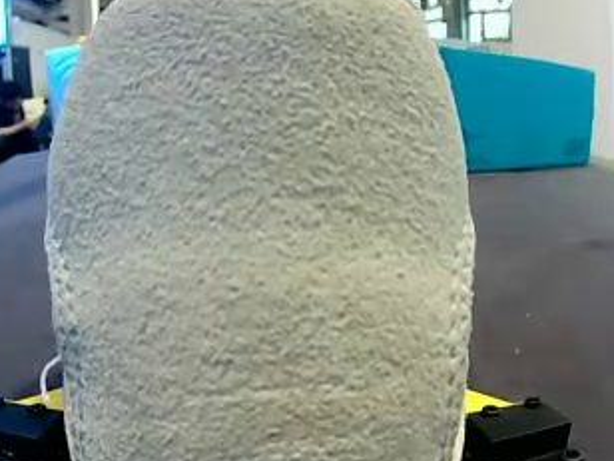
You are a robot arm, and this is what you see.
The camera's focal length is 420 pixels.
Q1. Is the surface at (585, 78) nearer to the point the photo was taken from than the surface at (501, 390)?
A1. no

Q2. Determine whether the surface at (222, 50) or the surface at (561, 222) is closer to the camera.
A2. the surface at (222, 50)

Q3. Depth to the surface at (481, 18), please.
A3. approx. 5.385 m

